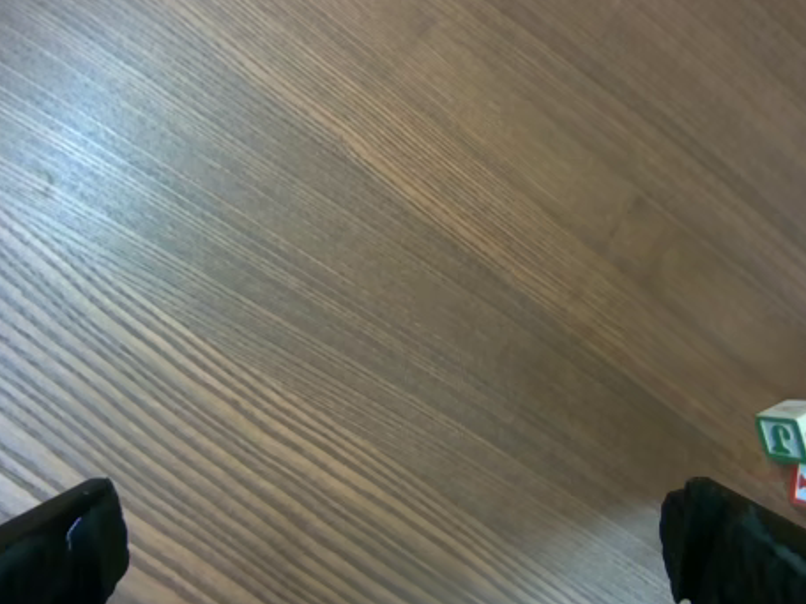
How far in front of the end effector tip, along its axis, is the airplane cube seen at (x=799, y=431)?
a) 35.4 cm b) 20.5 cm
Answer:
b
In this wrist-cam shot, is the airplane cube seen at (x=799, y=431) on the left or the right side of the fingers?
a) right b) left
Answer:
a
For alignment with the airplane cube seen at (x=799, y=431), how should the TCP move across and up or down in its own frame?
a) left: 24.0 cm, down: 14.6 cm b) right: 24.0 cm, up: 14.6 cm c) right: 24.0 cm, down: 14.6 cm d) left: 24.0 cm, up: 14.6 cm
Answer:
c
